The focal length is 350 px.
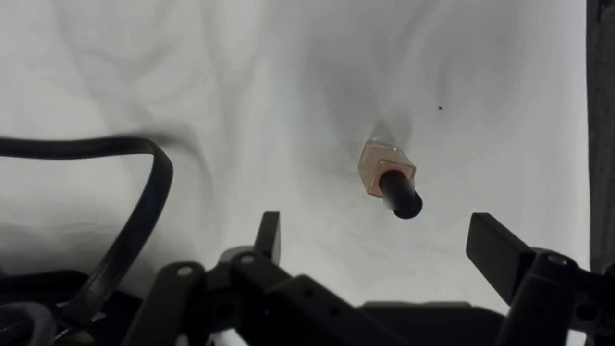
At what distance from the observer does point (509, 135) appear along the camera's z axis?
0.873ft

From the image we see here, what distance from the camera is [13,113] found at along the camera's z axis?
25.2 cm

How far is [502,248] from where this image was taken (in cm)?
13.2

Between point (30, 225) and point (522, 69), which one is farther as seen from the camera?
point (30, 225)

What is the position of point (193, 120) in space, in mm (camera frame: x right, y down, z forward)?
(-84, -39, 256)

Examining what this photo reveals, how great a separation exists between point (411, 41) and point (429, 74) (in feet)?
0.087

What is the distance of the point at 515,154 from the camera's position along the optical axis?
0.273 metres

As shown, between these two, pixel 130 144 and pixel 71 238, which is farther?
pixel 71 238

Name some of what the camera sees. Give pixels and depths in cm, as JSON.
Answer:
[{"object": "black-capped peach bottle", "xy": [376, 166], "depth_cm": 22.6}, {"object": "white-covered worktop", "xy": [278, 158], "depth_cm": 26.9}]

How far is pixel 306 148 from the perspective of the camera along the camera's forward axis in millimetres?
266

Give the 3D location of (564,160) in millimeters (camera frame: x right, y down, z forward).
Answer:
(199, -12, 275)

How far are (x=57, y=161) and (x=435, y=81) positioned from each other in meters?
0.286

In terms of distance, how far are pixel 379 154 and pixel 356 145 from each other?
34 mm

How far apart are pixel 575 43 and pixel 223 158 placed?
0.857 ft

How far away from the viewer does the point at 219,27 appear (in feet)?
0.761

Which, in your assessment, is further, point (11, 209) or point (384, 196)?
point (11, 209)

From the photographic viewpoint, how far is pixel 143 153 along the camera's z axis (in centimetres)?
26.1

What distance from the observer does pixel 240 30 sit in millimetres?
233
